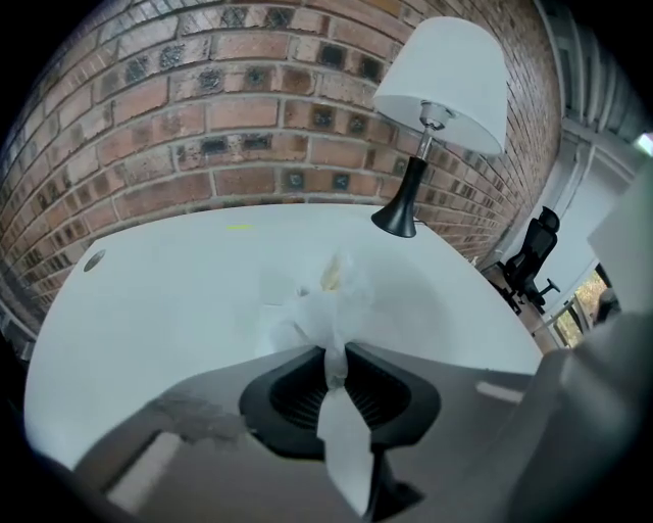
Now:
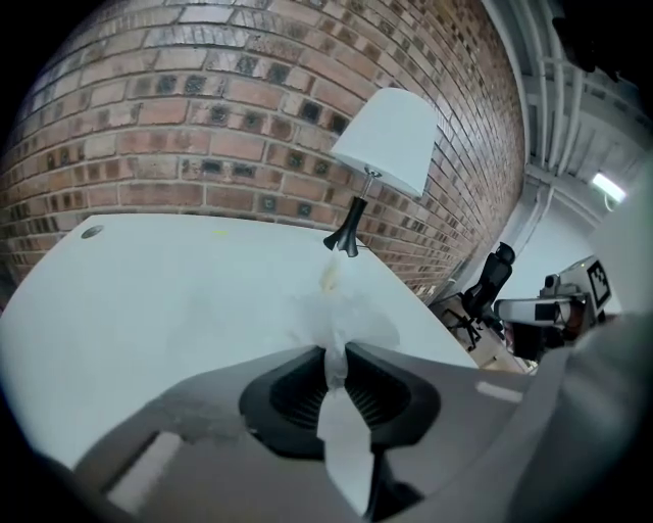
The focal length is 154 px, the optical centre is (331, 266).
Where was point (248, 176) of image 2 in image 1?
[263, 148]
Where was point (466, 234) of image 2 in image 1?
[510, 198]
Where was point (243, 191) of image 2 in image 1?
[260, 169]
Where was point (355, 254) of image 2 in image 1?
[413, 233]
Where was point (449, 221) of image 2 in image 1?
[496, 183]
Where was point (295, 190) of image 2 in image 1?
[327, 157]
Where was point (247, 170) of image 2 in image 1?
[261, 140]
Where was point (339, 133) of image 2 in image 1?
[373, 79]
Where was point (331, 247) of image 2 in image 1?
[383, 226]
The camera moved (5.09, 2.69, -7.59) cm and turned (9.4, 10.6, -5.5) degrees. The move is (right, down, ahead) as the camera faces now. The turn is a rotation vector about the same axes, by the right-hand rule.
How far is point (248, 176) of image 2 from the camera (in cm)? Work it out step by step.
Same point in image 1: (263, 148)
Lens distortion: too large to triangulate
Depth by eye ≈ 30.1 cm
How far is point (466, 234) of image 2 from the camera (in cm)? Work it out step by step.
Same point in image 1: (510, 198)
Lens distortion: too large to triangulate
Depth by eye ≈ 101.6 cm
